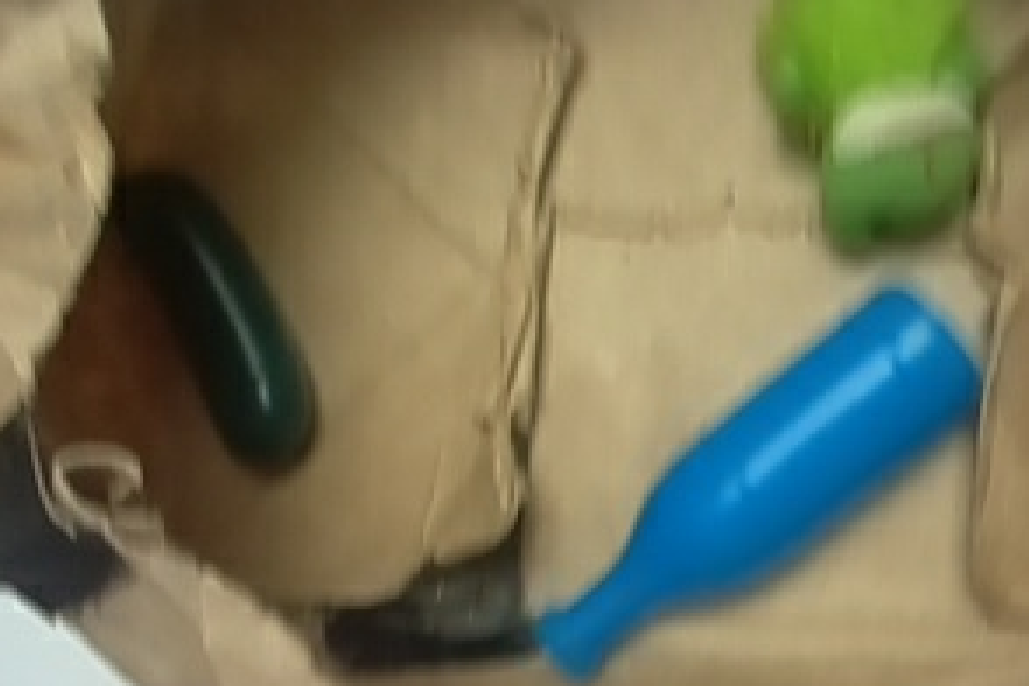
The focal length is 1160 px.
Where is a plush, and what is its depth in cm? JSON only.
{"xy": [876, 71], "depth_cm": 24.8}
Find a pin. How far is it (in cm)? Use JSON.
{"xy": [768, 481], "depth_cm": 24.7}
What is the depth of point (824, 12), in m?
0.251
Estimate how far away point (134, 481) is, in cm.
15.0
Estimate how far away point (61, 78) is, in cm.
17.8
